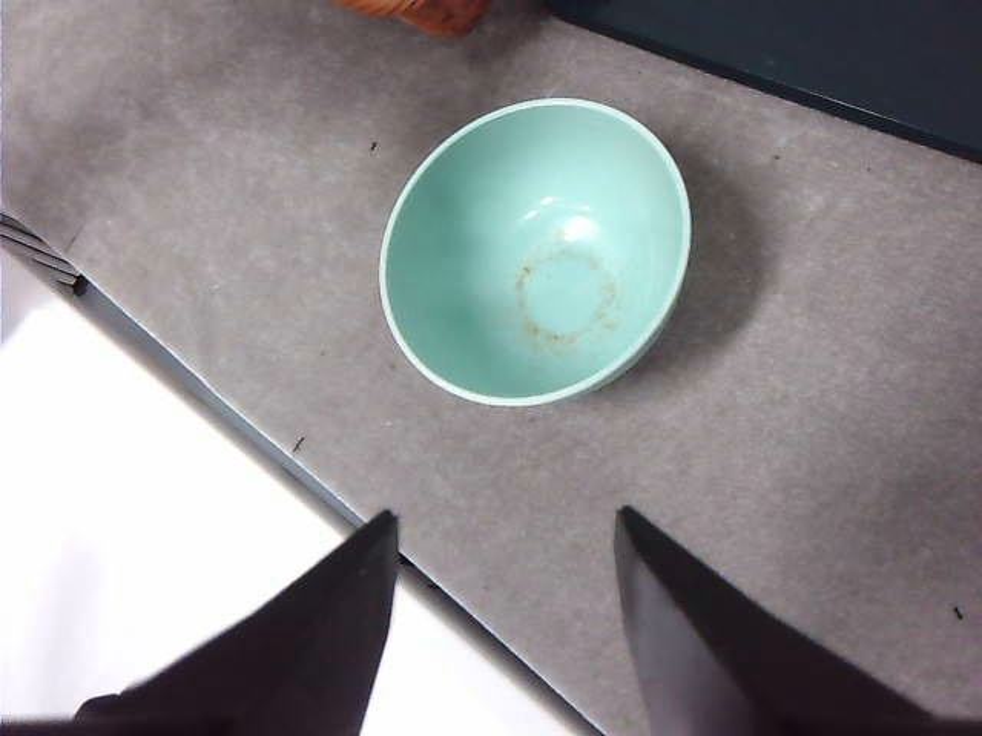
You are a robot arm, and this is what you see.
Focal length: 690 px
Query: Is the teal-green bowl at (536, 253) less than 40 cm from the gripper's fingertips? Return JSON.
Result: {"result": true}
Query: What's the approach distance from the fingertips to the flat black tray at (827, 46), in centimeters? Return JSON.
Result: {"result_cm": 20.7}
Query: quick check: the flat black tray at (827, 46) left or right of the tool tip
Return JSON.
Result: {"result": "right"}
